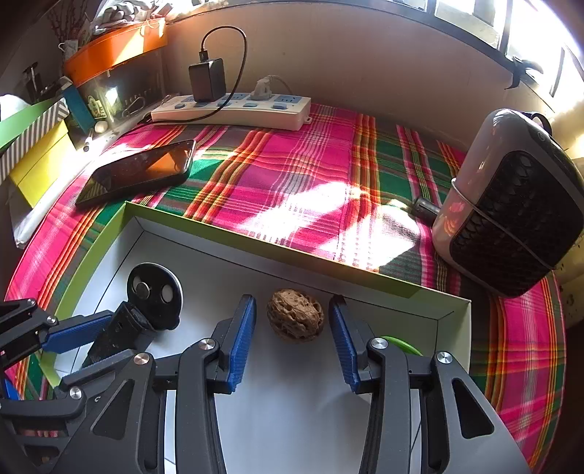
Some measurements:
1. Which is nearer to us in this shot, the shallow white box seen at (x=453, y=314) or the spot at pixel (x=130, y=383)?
The spot at pixel (x=130, y=383).
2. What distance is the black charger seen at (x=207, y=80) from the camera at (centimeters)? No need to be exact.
Approx. 24 cm.
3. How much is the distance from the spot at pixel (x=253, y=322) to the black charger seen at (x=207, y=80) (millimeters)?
Approx. 317 mm.
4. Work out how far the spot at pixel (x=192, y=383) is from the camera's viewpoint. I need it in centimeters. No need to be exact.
Approx. 6 cm.
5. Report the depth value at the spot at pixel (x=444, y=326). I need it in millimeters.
Approx. 112 mm.
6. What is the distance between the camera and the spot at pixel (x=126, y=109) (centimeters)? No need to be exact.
Approx. 32 cm.
